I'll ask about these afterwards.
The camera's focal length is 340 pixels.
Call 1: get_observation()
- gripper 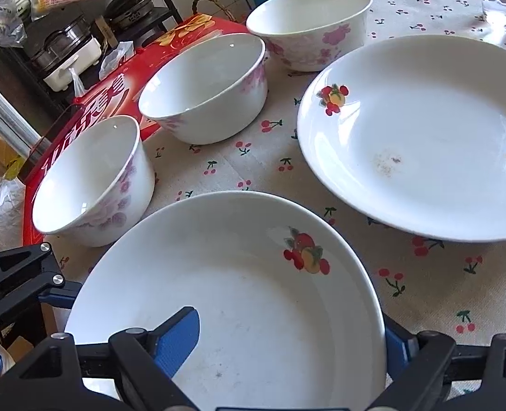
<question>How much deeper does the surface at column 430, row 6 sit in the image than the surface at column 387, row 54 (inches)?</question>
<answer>The offset in depth of the surface at column 430, row 6 relative to the surface at column 387, row 54 is 2.9 inches.</answer>
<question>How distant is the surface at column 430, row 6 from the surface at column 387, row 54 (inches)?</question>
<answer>distance from the surface at column 387, row 54 to the surface at column 430, row 6 is roughly 6.4 inches</answer>
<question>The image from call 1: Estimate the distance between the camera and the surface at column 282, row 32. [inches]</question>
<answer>The z-distance from the camera to the surface at column 282, row 32 is 11.8 inches.</answer>
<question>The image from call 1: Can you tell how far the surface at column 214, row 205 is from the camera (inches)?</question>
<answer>The surface at column 214, row 205 is at a depth of 6.8 inches.</answer>
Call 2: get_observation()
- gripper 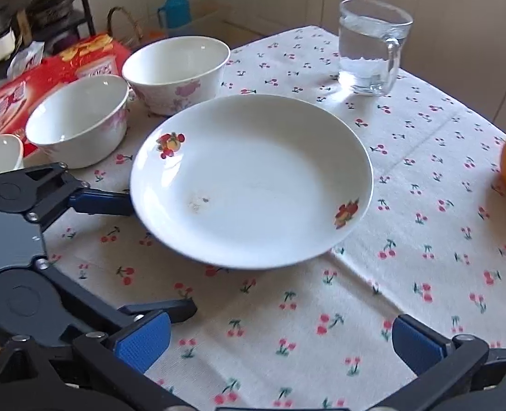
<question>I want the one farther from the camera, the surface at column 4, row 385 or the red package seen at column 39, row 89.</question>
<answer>Between the red package seen at column 39, row 89 and the surface at column 4, row 385, the one that lies farther from the camera is the red package seen at column 39, row 89.</answer>
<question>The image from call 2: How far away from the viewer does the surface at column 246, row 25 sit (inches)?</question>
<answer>The distance between the lens and the surface at column 246, row 25 is 61.4 inches.</answer>
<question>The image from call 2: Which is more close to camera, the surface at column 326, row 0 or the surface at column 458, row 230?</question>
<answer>In the depth comparison of the surface at column 326, row 0 and the surface at column 458, row 230, the closer one is the surface at column 458, row 230.</answer>
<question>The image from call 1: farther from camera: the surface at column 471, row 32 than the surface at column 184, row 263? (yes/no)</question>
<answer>Yes.</answer>
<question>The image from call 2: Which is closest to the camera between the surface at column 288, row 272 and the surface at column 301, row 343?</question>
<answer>Measured from the camera, the closer of the surface at column 288, row 272 and the surface at column 301, row 343 is the surface at column 301, row 343.</answer>
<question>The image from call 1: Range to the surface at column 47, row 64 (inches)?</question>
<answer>From where the picture was taken, the surface at column 47, row 64 is about 38.7 inches away.</answer>
